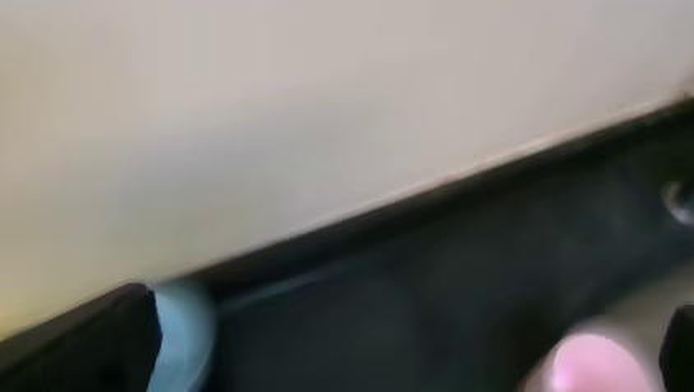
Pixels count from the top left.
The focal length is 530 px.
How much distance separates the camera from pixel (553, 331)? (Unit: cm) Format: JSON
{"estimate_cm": 45.9}
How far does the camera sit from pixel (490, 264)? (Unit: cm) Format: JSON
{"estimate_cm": 48.5}
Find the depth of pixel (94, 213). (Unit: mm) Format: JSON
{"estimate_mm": 294}
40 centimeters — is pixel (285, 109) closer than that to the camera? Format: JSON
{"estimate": true}
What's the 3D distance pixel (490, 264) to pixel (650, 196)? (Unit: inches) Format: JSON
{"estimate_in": 8.7}
